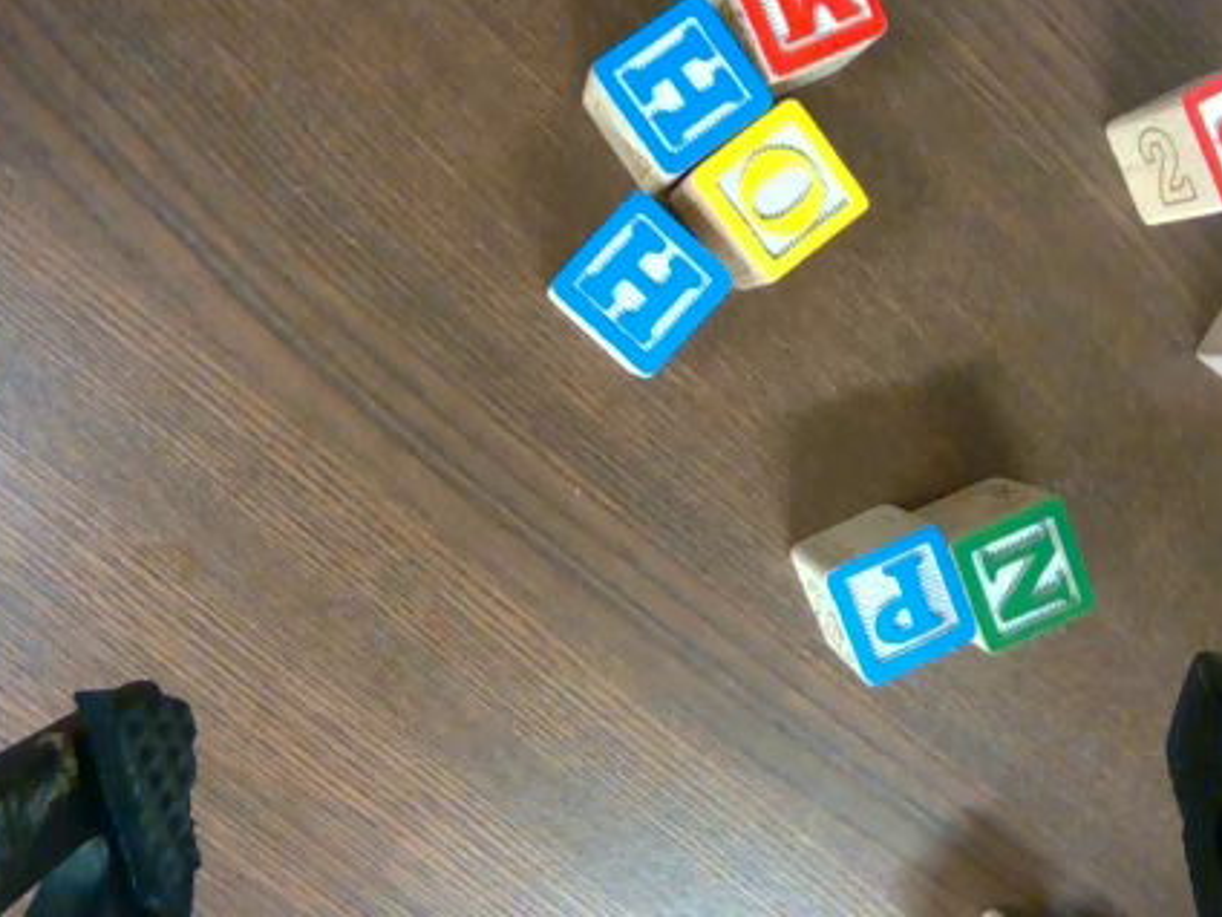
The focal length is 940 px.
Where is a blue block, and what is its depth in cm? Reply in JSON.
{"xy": [897, 589], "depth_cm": 21.6}
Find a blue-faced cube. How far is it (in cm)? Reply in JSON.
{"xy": [641, 286], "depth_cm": 20.5}
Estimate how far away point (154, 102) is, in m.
0.22
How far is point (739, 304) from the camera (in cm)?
23.9
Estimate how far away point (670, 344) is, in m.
0.21
